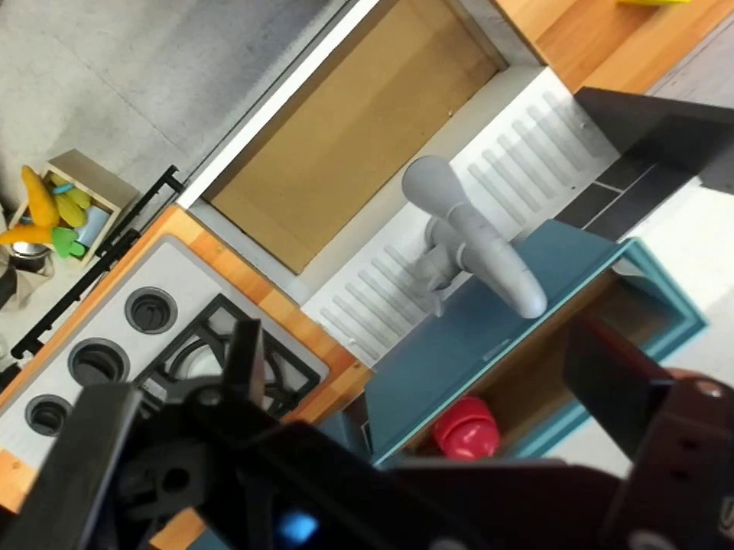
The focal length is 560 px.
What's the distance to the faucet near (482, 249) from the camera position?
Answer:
Depth: 34.1 centimeters.
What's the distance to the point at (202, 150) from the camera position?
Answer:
Depth: 103.4 centimeters.
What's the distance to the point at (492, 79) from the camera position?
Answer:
Depth: 60.6 centimeters.
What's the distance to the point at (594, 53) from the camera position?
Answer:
Depth: 51.5 centimeters.
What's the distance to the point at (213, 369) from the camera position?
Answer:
Depth: 55.2 centimeters.
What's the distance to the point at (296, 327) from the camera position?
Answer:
Depth: 56.9 centimeters.
